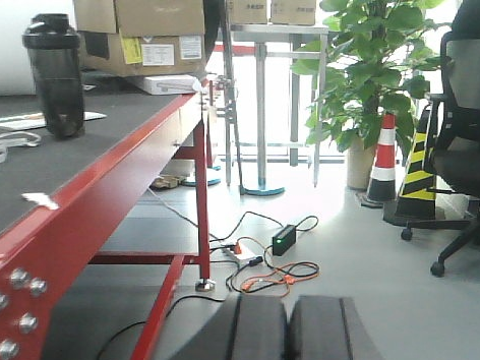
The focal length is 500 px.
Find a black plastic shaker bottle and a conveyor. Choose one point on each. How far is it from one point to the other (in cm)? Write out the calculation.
Black plastic shaker bottle: pixel (54, 73), depth ≈ 86.2 cm
Conveyor: pixel (4, 193), depth ≈ 63.0 cm
Offset in the image plane ≈ 22.1 cm
Depth offset = 86.2 − 63.0 = 23.2 cm
Distance = √(offset in the image plane² + depth offset²) = √(22.1² + 23.2²) = 32.0 cm
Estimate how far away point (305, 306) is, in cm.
10.8
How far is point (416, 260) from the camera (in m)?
2.391
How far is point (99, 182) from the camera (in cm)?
74.3
